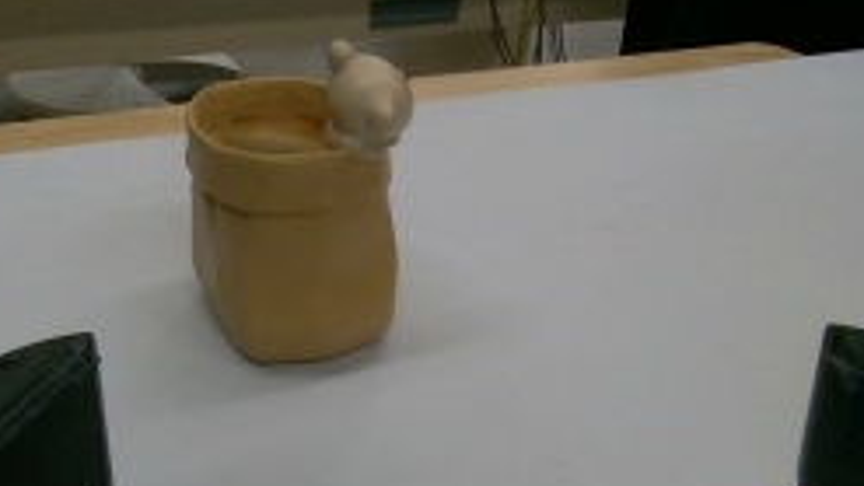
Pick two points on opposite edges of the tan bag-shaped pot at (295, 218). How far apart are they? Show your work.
Actual span: about 10.7 cm
Edge pixels: (283, 80), (302, 362)
Span in pixels = sqrt((302 - 283)^2 + (362 - 80)^2) = 283 px
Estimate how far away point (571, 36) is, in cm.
176.1
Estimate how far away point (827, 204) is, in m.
0.398
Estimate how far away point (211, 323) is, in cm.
29.2
